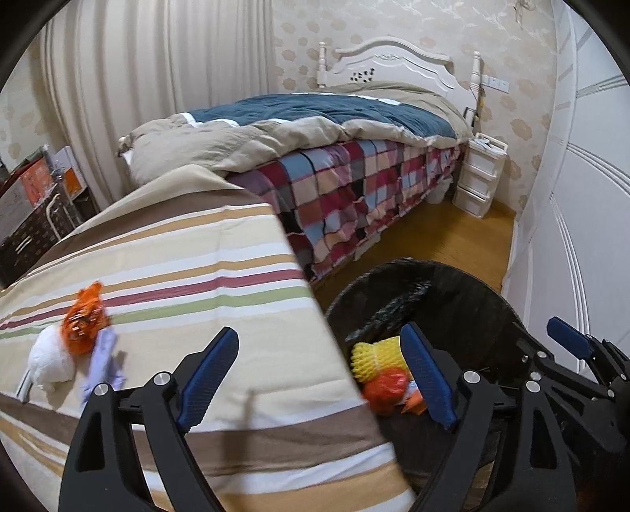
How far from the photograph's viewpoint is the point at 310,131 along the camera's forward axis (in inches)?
18.10

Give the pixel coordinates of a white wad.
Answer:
[49,362]

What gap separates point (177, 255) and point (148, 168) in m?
0.344

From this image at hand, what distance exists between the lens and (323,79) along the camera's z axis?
6.493 ft

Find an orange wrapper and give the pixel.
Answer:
(84, 319)

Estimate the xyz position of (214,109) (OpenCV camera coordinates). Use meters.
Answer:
(-0.518, -0.787, 0.956)

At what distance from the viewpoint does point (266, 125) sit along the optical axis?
0.412 meters

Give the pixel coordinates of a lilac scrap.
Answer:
(103,360)

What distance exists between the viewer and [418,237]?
1.282 m

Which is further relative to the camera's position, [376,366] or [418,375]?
[376,366]

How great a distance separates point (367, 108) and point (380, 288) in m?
0.969

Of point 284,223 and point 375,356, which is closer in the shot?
point 375,356

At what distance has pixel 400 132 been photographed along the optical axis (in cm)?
66.0

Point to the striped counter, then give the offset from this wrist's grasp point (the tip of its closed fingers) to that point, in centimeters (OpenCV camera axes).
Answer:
[220,251], offset (-9.3, -4.7, 9.0)

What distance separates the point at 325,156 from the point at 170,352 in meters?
0.508

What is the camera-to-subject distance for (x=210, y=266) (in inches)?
8.11

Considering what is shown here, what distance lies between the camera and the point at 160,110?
1.283 metres

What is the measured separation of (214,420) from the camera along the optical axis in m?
0.111

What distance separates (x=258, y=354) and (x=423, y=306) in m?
0.258

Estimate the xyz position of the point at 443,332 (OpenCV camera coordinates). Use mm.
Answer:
(188, 100, 313)

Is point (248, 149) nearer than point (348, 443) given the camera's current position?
No
